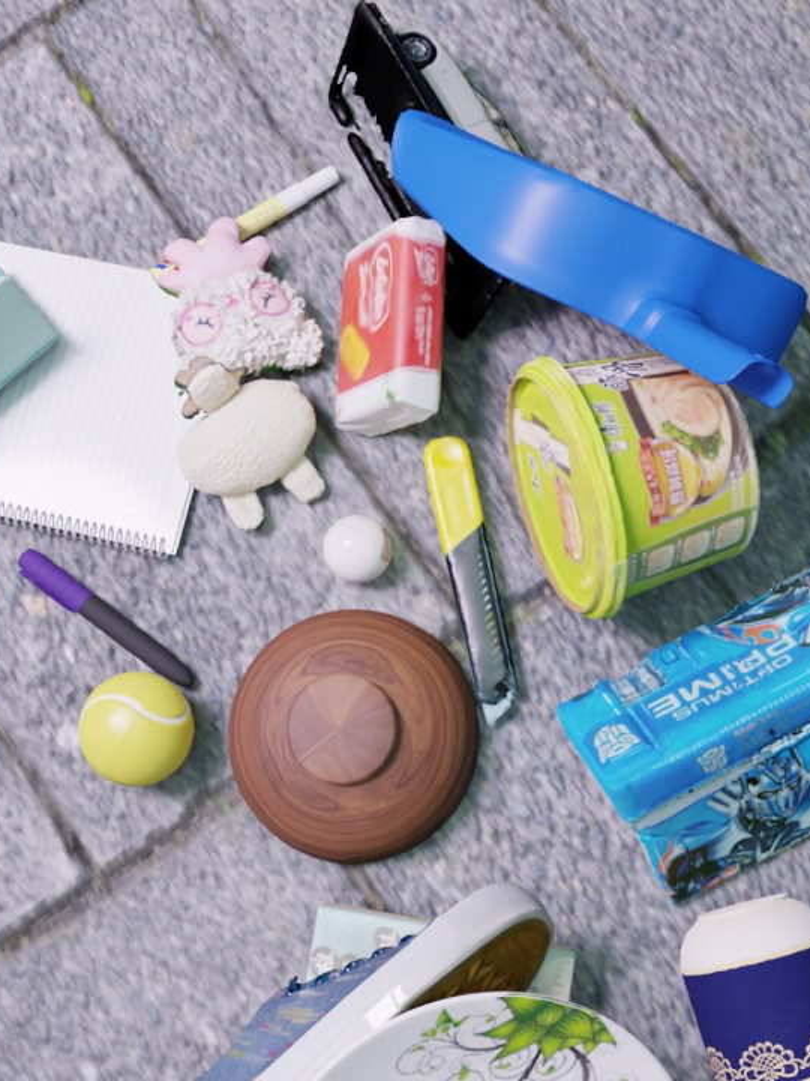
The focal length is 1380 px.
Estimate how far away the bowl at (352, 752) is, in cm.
77.3
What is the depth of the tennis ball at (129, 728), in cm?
78.8
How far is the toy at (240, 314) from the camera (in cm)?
83.5
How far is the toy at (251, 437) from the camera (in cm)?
81.9
